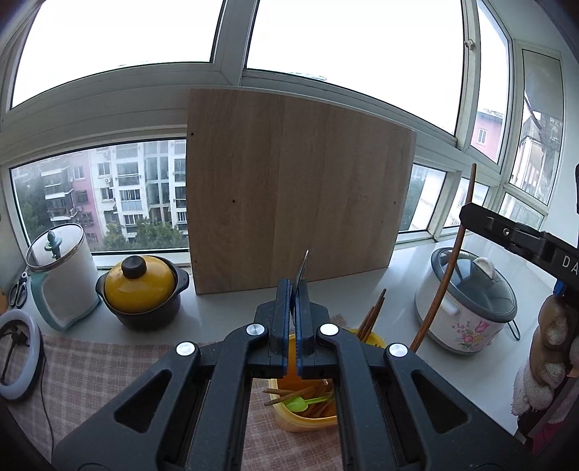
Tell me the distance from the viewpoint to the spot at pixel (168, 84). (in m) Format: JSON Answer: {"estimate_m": 0.297}
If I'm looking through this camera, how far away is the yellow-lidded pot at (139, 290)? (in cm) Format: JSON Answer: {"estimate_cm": 30.8}
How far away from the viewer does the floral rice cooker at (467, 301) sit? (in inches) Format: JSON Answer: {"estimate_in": 12.0}
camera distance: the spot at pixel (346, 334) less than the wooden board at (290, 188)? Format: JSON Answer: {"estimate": true}
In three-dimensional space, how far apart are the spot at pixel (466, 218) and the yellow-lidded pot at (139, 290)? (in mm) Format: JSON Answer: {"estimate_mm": 439}
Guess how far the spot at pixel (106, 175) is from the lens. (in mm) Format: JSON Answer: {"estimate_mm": 376}
